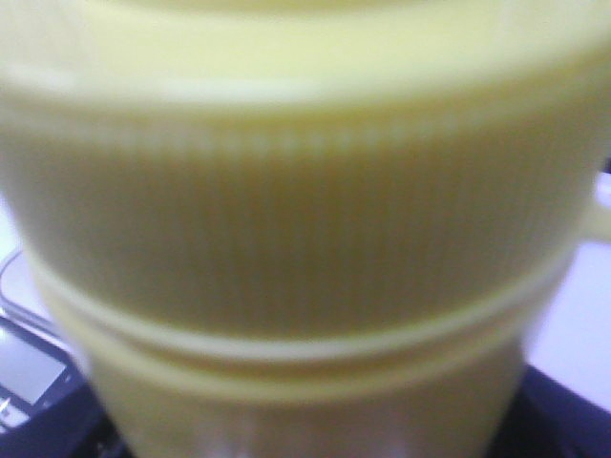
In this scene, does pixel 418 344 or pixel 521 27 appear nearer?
pixel 418 344

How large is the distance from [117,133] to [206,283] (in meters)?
0.087

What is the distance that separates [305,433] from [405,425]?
4.3 cm

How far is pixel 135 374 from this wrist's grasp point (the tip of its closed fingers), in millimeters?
47

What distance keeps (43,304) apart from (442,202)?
19.8 centimetres

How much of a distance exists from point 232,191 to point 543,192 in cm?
15.3

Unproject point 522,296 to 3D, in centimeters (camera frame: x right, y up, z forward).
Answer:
(10.7, -3.8, 23.0)

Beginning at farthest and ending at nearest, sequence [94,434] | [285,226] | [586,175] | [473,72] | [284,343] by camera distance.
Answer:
[473,72] > [586,175] > [285,226] > [284,343] > [94,434]

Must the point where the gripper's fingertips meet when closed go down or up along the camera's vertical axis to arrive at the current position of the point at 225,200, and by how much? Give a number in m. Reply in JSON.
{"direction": "up", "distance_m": 0.039}

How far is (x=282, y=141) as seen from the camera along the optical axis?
0.647ft

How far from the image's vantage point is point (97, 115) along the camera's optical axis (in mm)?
212

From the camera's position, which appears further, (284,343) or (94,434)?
(284,343)

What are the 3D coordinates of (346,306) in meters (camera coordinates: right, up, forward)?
(0.015, -0.032, 0.167)

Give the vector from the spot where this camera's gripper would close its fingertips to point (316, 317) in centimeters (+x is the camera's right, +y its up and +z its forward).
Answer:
(0.2, -0.2, 4.3)

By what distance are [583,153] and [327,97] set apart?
0.346 ft

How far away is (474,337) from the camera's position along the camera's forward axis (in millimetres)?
175

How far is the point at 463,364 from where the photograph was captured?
0.454 feet

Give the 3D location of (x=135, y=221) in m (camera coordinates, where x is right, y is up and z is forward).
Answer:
(-0.068, -0.002, 0.190)

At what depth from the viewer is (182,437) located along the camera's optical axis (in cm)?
6.6

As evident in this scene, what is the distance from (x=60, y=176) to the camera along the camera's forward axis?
0.701 feet

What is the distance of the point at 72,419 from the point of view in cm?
7.5

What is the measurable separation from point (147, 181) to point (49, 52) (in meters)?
0.104

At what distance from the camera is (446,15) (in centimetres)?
20.3

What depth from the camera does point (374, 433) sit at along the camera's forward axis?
0.078 meters

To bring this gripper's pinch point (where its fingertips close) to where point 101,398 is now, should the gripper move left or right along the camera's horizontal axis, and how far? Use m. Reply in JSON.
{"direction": "left", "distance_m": 0.043}

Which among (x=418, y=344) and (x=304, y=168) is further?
(x=304, y=168)

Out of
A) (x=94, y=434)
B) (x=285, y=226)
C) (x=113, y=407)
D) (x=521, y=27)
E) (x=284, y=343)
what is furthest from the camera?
(x=521, y=27)
